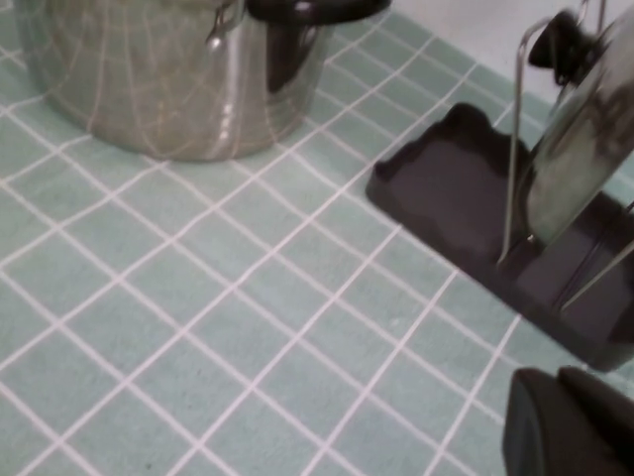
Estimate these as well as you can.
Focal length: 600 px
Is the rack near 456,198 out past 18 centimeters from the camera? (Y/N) Y
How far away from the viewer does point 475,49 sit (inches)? 21.6 inches
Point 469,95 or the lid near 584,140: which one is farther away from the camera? point 469,95
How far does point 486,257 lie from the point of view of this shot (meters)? 0.371 meters
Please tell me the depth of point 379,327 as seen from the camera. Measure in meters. 0.342 meters
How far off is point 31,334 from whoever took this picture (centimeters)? 29.2 centimeters
